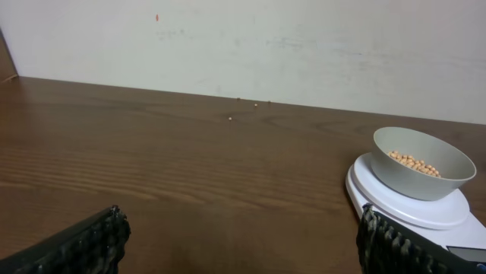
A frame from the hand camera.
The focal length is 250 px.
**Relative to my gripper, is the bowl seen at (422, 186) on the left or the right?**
right

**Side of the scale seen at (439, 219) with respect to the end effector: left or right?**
right

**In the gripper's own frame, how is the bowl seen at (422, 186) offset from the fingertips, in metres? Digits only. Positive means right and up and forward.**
[0.210, -0.106, 0.162]

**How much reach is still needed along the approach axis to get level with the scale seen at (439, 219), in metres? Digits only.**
0.144

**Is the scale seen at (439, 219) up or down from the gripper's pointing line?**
down

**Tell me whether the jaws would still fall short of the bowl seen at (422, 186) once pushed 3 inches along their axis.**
yes

